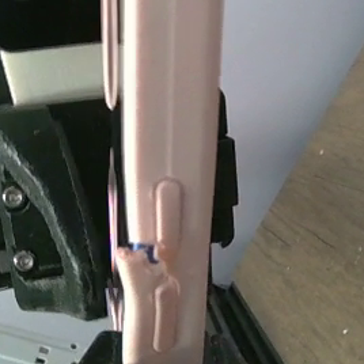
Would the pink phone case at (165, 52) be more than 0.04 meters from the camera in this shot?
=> yes
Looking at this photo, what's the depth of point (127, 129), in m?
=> 0.067 meters.
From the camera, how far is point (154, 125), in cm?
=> Maybe 6.6 centimeters.
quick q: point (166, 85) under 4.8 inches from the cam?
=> yes
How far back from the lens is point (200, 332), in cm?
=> Depth: 7.6 centimeters.
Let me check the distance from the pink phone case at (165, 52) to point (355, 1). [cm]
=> I get 76.9 centimeters.
